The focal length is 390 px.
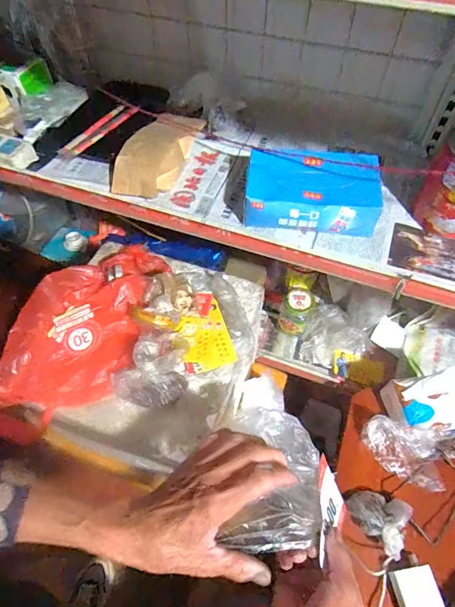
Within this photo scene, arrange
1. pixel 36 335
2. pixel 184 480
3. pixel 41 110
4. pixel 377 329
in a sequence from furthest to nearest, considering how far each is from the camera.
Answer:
1. pixel 377 329
2. pixel 41 110
3. pixel 36 335
4. pixel 184 480

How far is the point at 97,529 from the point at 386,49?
0.734 metres

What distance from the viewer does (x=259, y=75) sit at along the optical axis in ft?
2.331

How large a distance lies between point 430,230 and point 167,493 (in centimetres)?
51.6

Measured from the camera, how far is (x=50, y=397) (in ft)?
1.602

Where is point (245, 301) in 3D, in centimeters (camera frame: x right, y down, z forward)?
(2.8, -0.3, 59.1)

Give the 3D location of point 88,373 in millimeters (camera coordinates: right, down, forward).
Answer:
(-183, 91, 508)

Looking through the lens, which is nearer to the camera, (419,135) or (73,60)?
(419,135)

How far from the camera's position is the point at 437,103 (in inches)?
24.12

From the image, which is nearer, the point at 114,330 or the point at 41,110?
the point at 114,330

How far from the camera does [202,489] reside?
0.320 metres

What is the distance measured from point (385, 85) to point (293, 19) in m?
0.182

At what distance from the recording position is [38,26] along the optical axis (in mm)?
667

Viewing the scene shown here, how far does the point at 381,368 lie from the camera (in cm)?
82.6

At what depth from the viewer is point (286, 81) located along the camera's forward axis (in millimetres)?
707

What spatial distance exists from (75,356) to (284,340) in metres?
0.484

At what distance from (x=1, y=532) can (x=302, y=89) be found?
2.521 feet

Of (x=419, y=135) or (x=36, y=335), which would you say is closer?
(x=36, y=335)

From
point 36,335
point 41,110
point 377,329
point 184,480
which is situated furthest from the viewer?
point 377,329

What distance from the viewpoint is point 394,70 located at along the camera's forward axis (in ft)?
2.029

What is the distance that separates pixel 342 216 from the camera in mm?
536

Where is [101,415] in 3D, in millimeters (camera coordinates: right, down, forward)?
(-162, 144, 496)

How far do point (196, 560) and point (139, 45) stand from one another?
0.834 m
